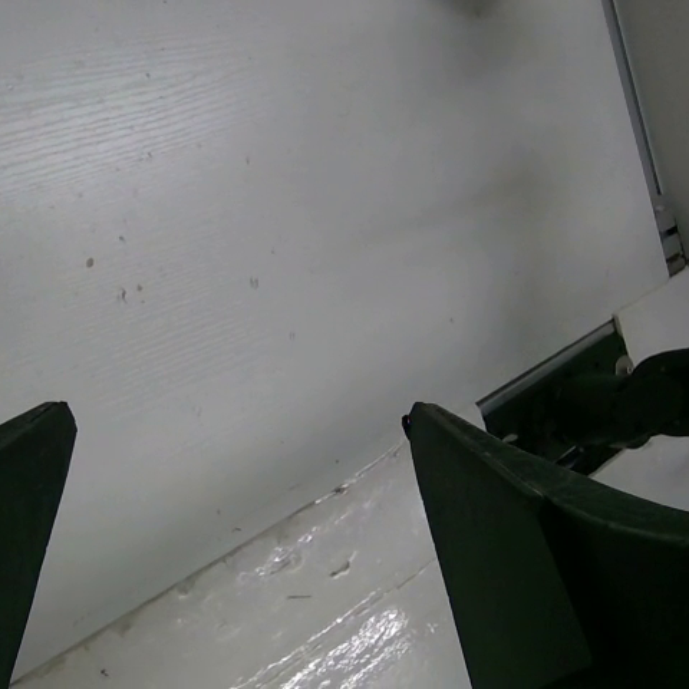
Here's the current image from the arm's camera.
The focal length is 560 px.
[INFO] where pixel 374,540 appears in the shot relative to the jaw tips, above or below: Below.
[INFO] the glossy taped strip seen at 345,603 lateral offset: Right: 67 mm.
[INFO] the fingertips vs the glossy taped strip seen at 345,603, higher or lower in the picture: Higher.
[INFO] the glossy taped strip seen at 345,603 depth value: 409 mm.
